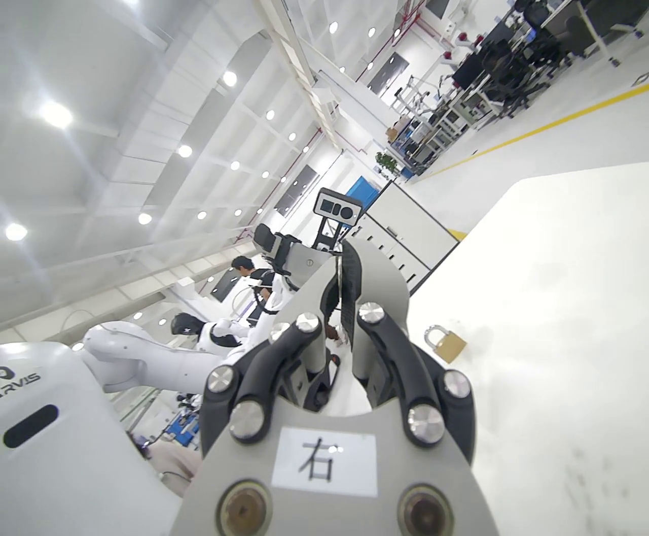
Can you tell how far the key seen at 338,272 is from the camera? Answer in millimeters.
115 millimeters

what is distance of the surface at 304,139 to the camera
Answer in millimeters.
6106 millimeters

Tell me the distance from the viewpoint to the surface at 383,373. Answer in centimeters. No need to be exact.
8 centimeters

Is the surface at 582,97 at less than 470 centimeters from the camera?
Yes

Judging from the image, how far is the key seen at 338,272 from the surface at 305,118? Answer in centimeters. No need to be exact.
626 centimeters

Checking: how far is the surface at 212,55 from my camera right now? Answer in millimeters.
2638 millimeters

